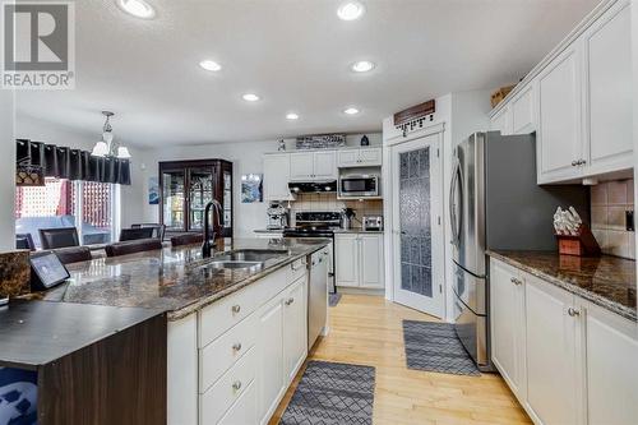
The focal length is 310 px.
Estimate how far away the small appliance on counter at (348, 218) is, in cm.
480.7
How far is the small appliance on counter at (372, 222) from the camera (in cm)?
454.7
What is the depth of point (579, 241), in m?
1.931
